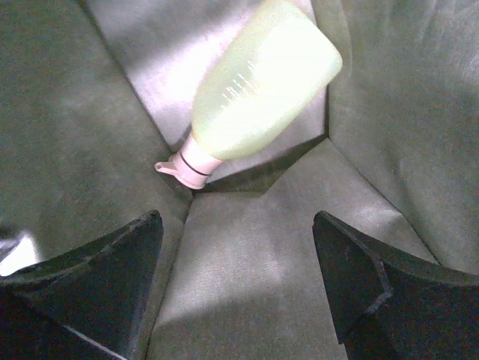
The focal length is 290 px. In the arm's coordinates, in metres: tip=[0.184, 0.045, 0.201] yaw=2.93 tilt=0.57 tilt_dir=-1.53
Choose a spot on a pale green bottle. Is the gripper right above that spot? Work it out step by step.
Pale green bottle: pixel (280, 60)
Where the gripper would land: (266, 144)
Error right in the image ≈ 0.014 m
Error up in the image ≈ 0.082 m
Image right, in the arm's axes = (cos(yaw), sin(yaw)) = (cos(2.93), sin(2.93)) = (-0.978, 0.210)
Image up, in the arm's axes = (-sin(yaw), cos(yaw)) = (-0.210, -0.978)
Move = error right × image right + error up × image up = 0.014 × (-0.978, 0.210) + 0.082 × (-0.210, -0.978) = (-0.031, -0.077) m
Goal = tip + move = (0.184, 0.045) + (-0.031, -0.077) = (0.153, -0.032) m
Length of the move = √((-0.031)² + (-0.077)²) = 0.083 m
Lined up (within 0.02 m)? 0.083 ≥ 0.02, so no
